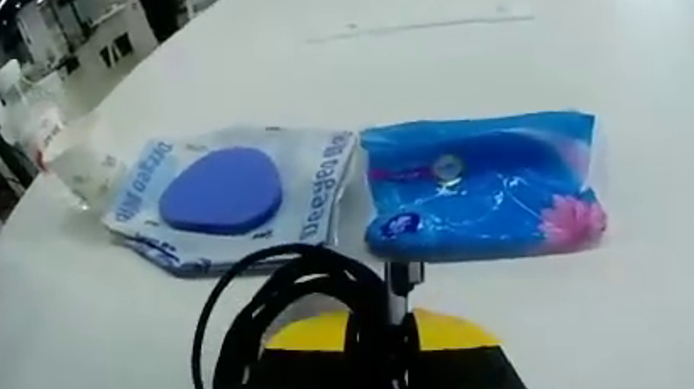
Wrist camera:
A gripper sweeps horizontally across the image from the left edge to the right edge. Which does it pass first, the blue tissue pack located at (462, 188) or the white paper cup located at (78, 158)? The white paper cup.
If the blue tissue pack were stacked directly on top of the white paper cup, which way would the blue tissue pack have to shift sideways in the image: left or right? Left.
